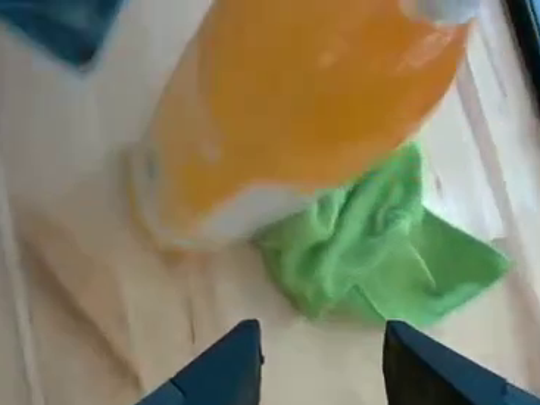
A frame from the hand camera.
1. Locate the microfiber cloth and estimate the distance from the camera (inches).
column 381, row 254, 12.2 inches
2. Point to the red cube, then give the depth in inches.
I don't see a red cube.
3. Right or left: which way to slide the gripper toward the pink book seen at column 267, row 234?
The camera can't see the pink book from here.
